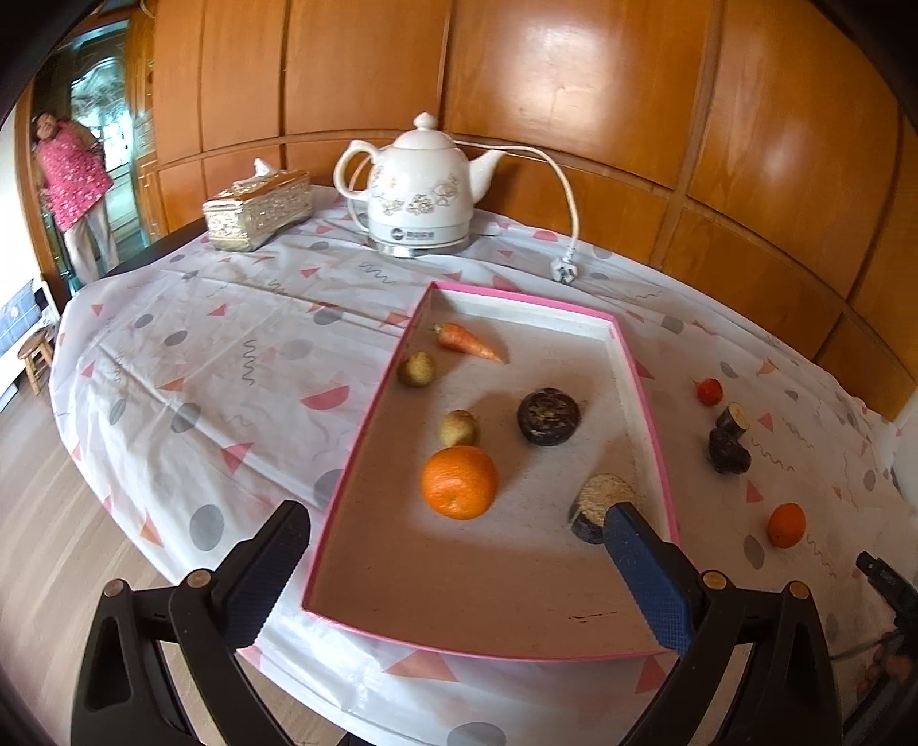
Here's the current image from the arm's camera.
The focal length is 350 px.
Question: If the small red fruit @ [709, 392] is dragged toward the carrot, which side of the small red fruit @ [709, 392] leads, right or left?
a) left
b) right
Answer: a

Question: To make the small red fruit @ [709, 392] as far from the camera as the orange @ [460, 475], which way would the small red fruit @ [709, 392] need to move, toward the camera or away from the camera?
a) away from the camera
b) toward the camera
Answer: b

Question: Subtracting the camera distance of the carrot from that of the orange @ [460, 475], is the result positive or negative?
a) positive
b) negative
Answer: b

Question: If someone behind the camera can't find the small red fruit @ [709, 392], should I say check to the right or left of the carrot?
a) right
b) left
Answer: a

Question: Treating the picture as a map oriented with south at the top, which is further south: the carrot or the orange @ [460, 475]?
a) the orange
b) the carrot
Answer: b

